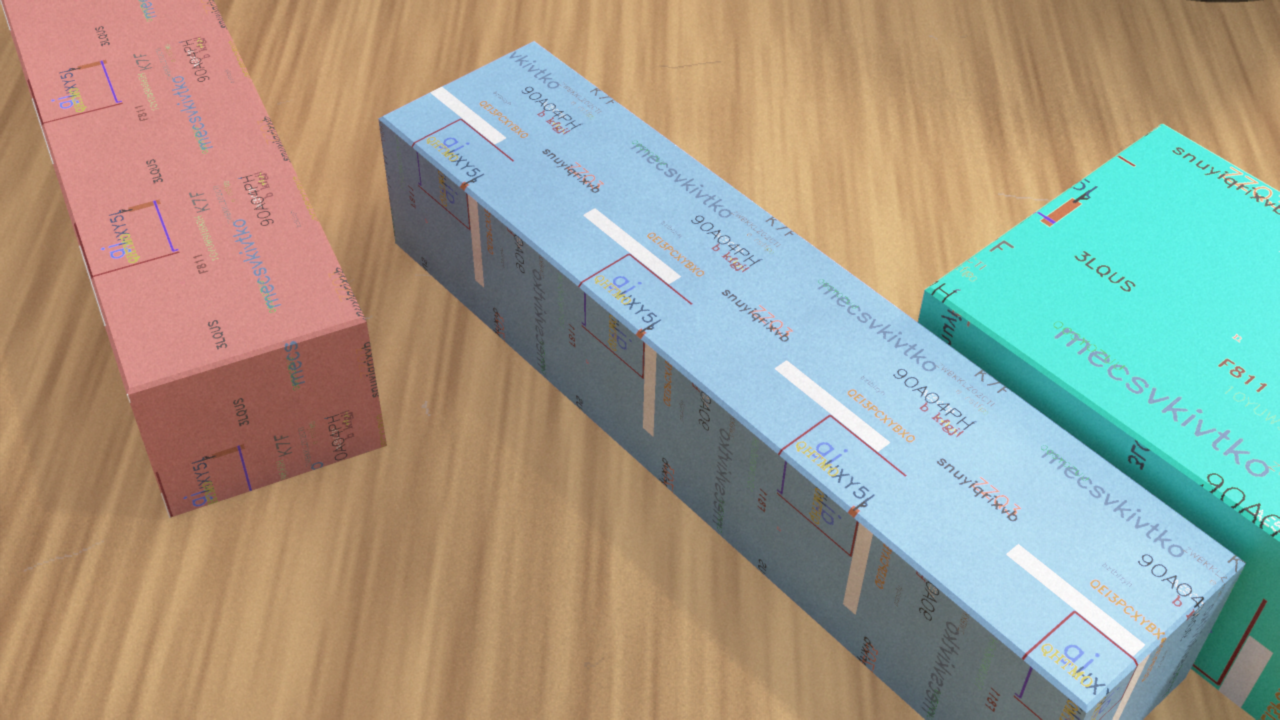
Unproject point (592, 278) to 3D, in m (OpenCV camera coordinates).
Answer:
(-0.010, -0.016, 0.316)

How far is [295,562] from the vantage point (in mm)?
316

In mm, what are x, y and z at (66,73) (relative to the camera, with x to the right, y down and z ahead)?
(-131, -66, 357)

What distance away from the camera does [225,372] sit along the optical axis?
0.985 ft

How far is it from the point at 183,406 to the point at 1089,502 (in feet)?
0.561

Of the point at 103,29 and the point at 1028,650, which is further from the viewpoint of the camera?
the point at 103,29

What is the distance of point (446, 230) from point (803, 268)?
0.276 feet

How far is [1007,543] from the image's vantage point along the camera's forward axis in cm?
27.3

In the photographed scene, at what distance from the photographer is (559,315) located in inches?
12.92

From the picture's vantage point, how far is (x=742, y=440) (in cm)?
29.4

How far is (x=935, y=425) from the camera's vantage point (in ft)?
0.954

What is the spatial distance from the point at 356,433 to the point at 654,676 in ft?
0.271

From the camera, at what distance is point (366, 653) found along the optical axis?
11.88 inches

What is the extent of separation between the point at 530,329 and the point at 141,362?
84mm

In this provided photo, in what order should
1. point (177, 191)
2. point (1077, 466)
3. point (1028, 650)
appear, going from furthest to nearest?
1. point (177, 191)
2. point (1077, 466)
3. point (1028, 650)

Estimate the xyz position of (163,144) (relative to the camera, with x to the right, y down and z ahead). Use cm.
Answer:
(-10.4, -4.7, 34.1)

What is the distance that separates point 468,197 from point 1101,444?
140 mm

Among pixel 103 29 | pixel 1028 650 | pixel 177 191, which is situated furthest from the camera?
pixel 103 29

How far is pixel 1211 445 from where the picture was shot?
0.280m

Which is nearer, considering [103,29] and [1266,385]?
[1266,385]

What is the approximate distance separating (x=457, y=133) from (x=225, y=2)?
0.137 metres

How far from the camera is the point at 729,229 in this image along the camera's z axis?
326 mm
